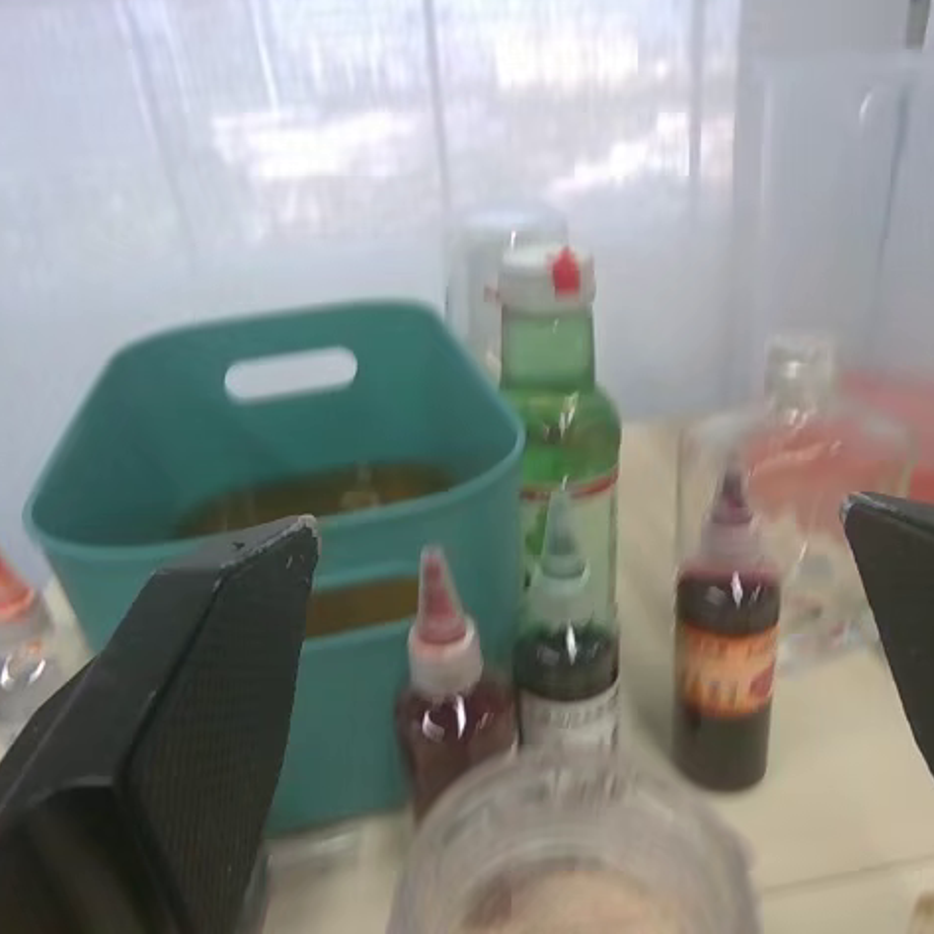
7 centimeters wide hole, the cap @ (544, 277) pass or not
yes

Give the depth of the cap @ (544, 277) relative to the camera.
~31.1 centimeters

